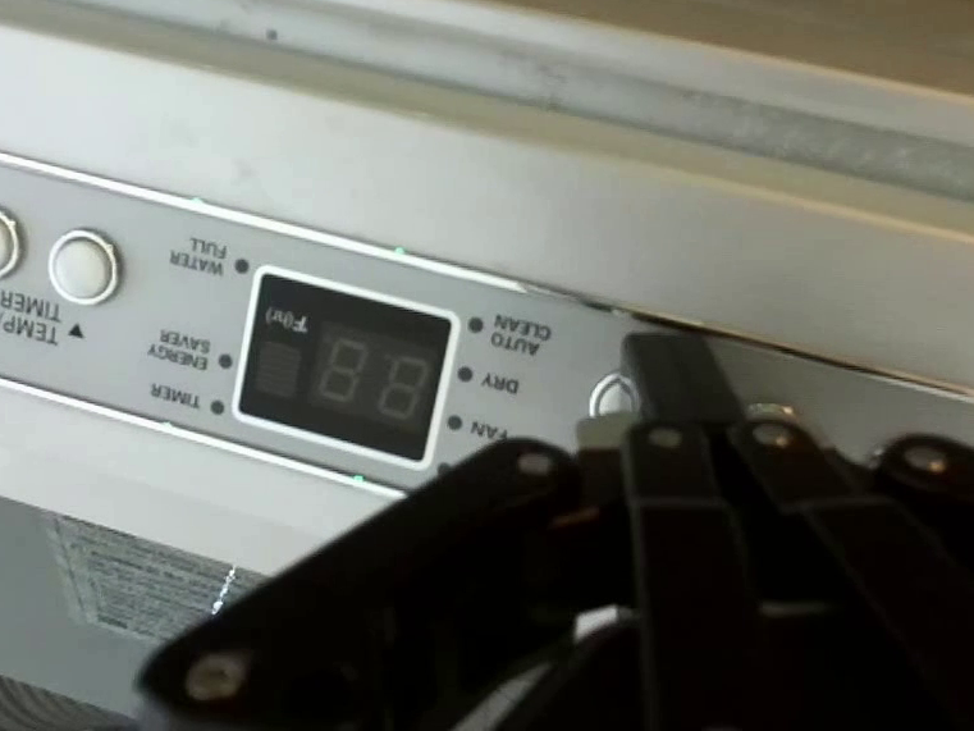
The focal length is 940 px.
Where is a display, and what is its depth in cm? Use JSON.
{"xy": [346, 351], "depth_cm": 18.7}
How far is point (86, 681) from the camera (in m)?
0.29
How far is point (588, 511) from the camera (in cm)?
12.1
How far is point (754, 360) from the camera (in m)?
0.17
